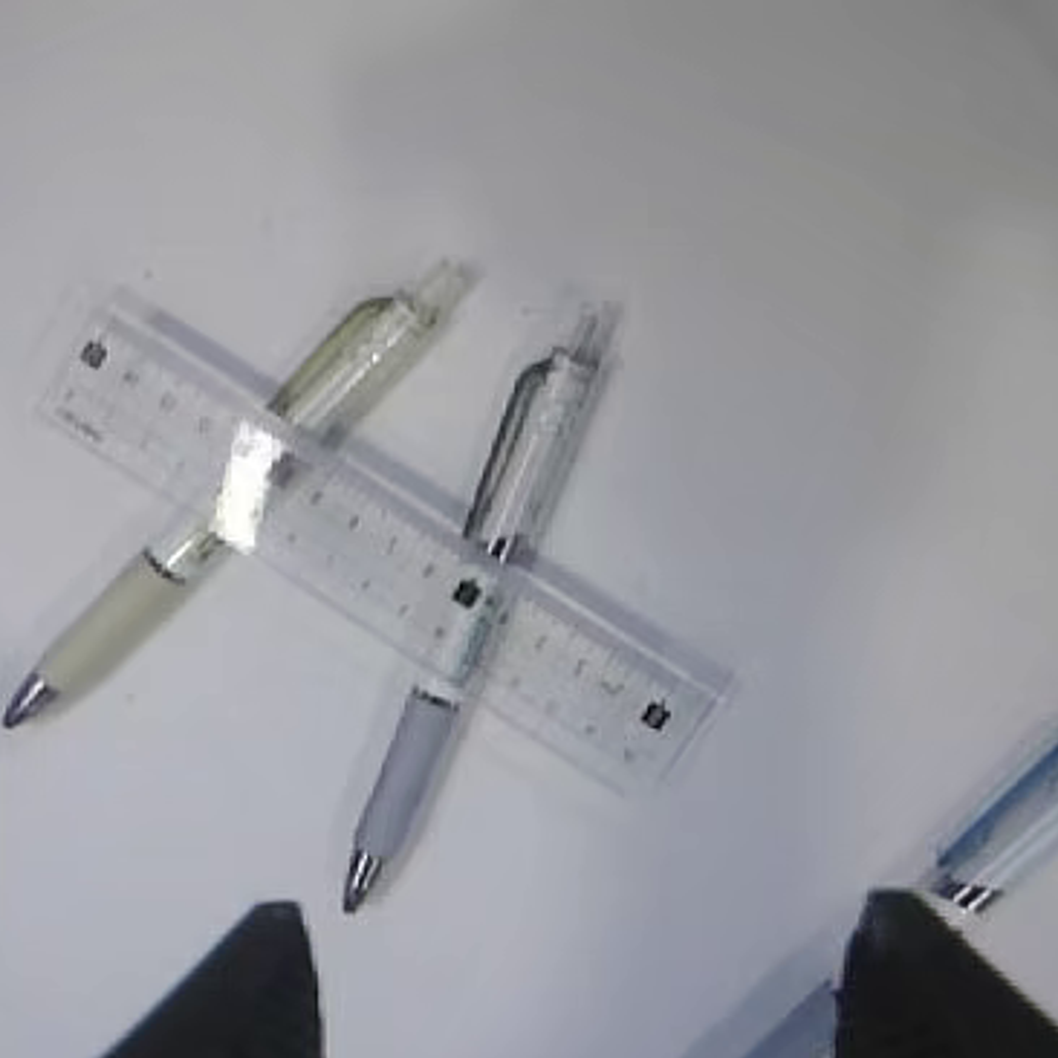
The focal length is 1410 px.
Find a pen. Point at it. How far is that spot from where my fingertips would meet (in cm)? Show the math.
Where the fingertips would meet: at (569, 936), depth ≈ 12.1 cm
Pen: at (550, 403), depth ≈ 31.3 cm
Ahead = object depth - fingertip depth = 31.3 - 12.1 = 19.2 cm
Right of the fingertips ≈ -0.6 cm
Down from the fingertips ≈ -7.7 cm
Total distance = √(ahead² + right² + down²) = √(19.2² + (-0.6)² + (-7.7)²) = 20.7 cm
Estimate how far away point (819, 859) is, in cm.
32.1
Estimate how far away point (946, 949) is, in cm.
10.5
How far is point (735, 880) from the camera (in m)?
0.323
